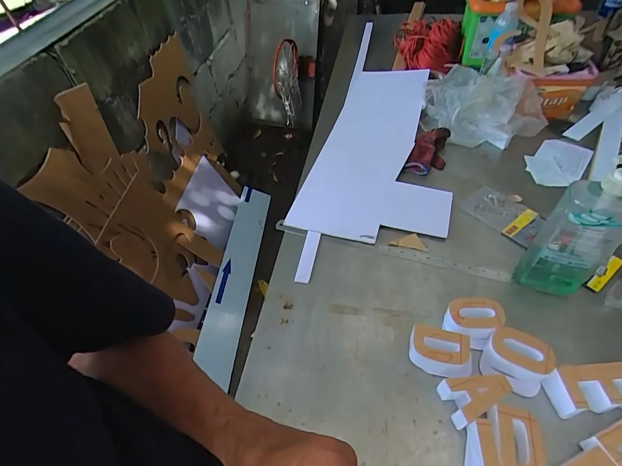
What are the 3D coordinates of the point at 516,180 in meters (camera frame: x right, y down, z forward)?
(0.476, -0.121, 0.813)

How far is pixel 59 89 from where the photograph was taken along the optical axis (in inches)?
36.58

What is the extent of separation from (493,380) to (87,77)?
3.996 ft

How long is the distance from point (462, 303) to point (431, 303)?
65mm

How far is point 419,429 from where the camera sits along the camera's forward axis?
500 millimetres

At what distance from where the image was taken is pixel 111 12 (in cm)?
110.0

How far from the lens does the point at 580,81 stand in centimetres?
89.4

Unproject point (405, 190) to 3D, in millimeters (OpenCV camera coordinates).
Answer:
(220, -99, 816)

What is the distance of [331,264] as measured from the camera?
68.6cm

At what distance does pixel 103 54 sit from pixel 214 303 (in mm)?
951

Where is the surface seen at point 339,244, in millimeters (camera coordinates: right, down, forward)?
(60, 23, 727)

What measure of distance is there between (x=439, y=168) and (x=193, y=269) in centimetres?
105.2

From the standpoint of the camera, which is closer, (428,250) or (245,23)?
(428,250)

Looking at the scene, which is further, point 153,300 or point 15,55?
point 15,55

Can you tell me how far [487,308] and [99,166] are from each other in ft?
3.595

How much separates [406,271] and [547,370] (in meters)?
0.260

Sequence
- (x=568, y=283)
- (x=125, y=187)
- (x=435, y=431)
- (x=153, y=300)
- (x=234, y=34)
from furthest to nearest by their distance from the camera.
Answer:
(x=234, y=34) > (x=125, y=187) > (x=568, y=283) > (x=435, y=431) > (x=153, y=300)

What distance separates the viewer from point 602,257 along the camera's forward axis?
550 millimetres

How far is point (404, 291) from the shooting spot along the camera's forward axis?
64.3 cm

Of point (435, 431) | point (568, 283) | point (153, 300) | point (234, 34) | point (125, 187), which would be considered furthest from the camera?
point (234, 34)

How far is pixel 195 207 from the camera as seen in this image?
5.011ft

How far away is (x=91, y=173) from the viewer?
41.09 inches

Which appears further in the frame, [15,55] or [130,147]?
[130,147]
